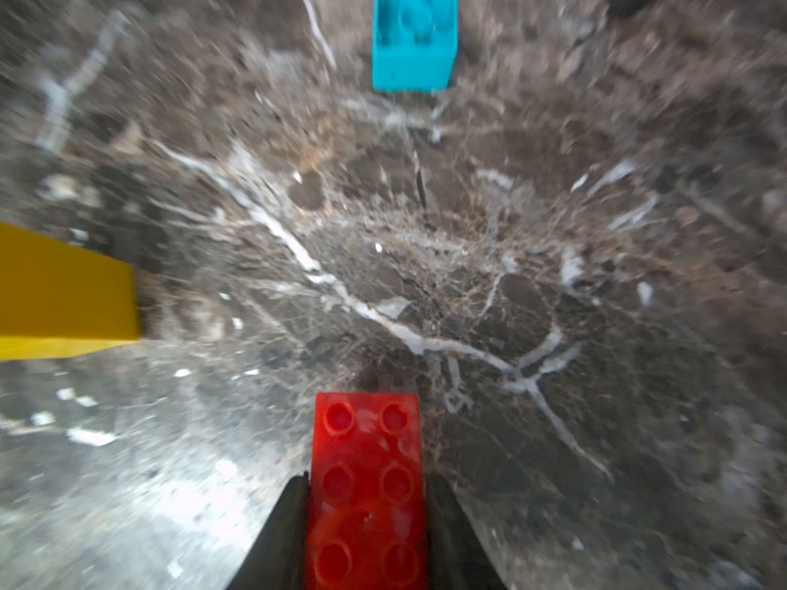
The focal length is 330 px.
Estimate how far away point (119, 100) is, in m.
0.152
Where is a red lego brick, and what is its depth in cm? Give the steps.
Position in the image: (367, 544)
Edge pixels: (311, 491), (423, 491)
Size in pixels = 423 − 311 = 112 px
Physical size ≈ 2.9 cm
Distance = focal length × physical size / size in pixels = 330 × 2.9 / 112 = 8.5 cm
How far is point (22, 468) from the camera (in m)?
0.136
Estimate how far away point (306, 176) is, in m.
0.146
